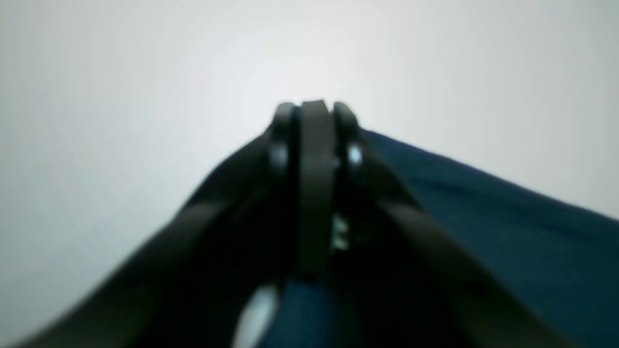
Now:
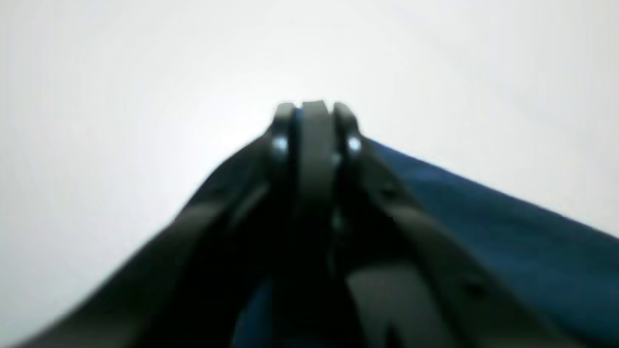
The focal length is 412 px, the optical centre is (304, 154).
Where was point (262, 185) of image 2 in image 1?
on the gripper
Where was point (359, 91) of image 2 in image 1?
[520, 145]
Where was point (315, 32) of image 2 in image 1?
[450, 8]
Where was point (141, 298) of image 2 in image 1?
on the gripper
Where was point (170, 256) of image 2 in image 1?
on the gripper
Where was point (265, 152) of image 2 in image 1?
on the gripper
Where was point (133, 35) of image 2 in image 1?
out of view
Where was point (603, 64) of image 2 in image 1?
out of view
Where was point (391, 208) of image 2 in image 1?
on the gripper
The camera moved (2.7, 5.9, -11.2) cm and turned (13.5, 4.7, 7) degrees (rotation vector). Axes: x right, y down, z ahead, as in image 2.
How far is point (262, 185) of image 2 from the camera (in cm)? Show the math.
Match in image 1: it moves with the camera, so can't triangulate
Depth: about 9.4 cm
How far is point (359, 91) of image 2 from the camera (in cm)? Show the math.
Match in image 1: (520, 145)
Lens distortion: small
Without the rotation = (520, 145) rotated by (-13.5, -4.7, -7) degrees = (485, 218)
Parallax in y = 218 - 91 = 127 px
Pixels from centre = 218 - 154 = 64 px
Depth = (focal length * move down - pixels from centre * move ahead) / parallax = (412 * 5.9 - 64 * (-11.2)) / 127 = (2430.8 - (-716.8)) / 127 = 3147.6 / 127 = 24.8 cm
